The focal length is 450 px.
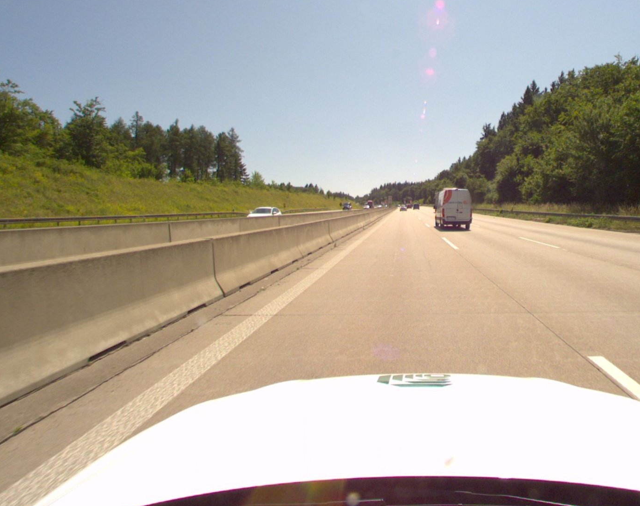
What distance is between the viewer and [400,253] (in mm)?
15214

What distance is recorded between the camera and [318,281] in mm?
10006

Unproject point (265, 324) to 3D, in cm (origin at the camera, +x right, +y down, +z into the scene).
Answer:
(-66, 94, 655)

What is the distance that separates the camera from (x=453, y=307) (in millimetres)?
6831

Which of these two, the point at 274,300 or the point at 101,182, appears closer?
the point at 274,300

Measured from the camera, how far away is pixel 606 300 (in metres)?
6.69

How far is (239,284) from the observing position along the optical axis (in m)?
9.07

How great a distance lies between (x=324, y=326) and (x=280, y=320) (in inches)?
33.7

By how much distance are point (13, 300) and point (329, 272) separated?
24.8ft

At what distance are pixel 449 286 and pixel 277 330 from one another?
400 centimetres

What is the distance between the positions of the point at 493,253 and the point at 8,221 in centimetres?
2831

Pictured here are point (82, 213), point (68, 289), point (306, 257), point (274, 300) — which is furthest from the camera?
point (82, 213)

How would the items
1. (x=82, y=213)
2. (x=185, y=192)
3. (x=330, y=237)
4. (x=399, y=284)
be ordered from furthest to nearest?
(x=185, y=192)
(x=82, y=213)
(x=330, y=237)
(x=399, y=284)

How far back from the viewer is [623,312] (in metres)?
5.93

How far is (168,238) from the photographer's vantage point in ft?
48.7

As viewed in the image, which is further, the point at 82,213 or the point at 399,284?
the point at 82,213

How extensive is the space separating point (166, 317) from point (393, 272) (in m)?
5.88

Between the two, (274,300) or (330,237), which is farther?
(330,237)

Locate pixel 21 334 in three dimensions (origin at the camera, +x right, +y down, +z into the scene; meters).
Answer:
(-2.42, 0.64, 4.47)

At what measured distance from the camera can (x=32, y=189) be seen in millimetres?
43367

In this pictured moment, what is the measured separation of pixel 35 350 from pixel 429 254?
1171cm

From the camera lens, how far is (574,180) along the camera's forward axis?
38157 mm

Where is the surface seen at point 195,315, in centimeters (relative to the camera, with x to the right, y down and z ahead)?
(-172, 86, 722)
